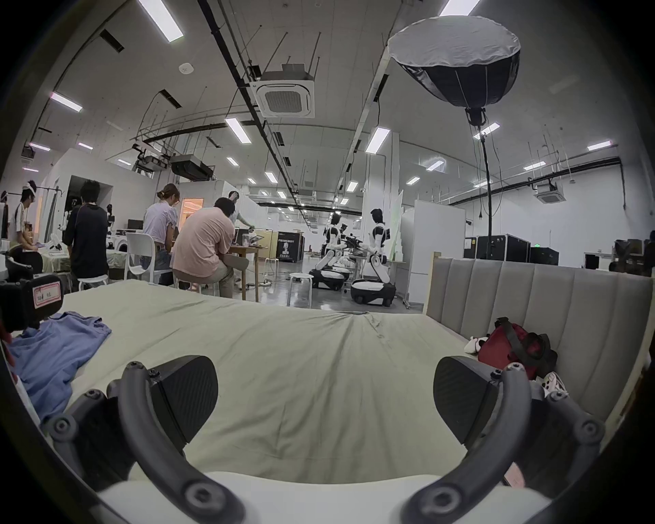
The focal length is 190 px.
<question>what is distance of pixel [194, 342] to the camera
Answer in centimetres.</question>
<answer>About 47.2 cm.</answer>
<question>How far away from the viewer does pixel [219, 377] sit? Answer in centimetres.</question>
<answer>35.6 cm or so.</answer>
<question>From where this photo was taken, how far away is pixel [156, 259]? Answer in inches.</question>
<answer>Looks like 51.1 in.</answer>
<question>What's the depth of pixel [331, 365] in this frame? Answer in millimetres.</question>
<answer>The depth is 496 mm.</answer>
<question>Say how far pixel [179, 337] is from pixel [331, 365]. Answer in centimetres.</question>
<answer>Approximately 48.1 cm.</answer>
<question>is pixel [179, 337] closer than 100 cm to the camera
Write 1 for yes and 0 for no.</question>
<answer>1</answer>
